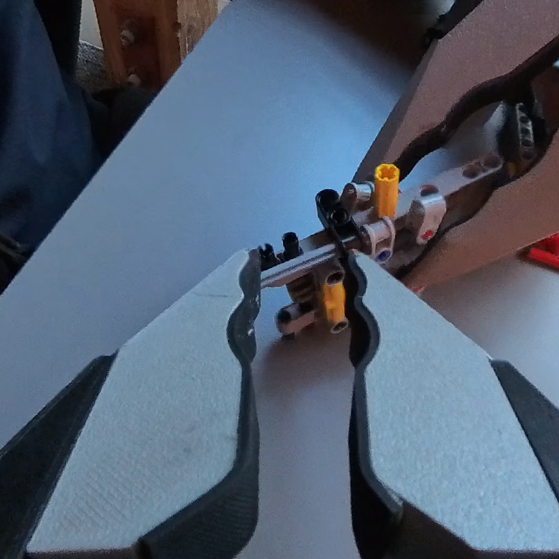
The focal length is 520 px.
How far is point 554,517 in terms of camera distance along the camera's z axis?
0.211 feet

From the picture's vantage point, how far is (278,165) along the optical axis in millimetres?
242

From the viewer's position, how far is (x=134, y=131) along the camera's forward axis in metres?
0.242

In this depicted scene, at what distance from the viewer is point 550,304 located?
0.721 ft

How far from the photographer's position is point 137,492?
0.229ft

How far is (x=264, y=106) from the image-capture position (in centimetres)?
26.0

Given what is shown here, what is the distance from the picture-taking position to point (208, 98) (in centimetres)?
25.8

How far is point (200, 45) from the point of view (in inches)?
10.84
